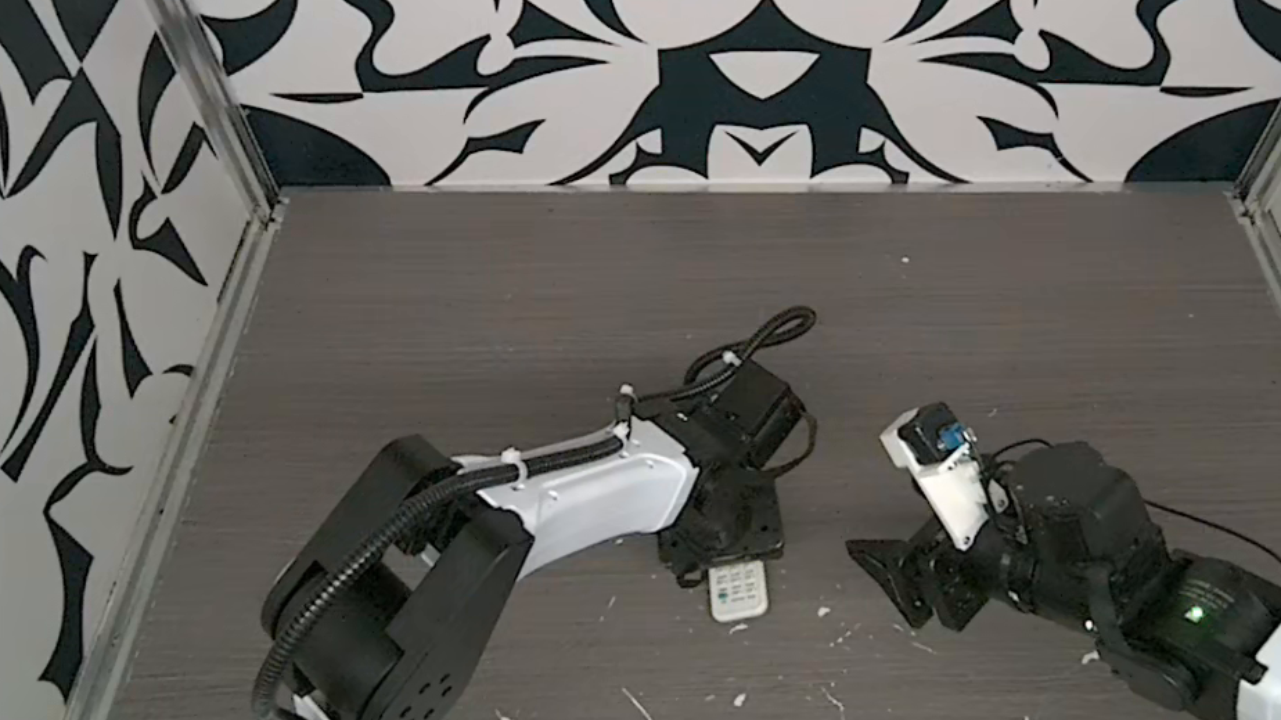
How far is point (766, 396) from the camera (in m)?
0.766
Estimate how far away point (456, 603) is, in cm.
49.1
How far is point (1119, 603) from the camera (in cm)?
59.3
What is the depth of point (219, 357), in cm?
113.9
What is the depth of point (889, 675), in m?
0.876
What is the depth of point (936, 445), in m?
0.674
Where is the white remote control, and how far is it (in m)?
(738, 596), 0.897 m
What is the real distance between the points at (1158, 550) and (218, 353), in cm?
96.6
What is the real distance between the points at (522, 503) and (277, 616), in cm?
12.7
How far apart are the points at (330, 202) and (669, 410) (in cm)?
70.6
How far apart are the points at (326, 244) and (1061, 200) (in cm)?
87.2
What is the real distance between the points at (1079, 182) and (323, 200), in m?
0.906
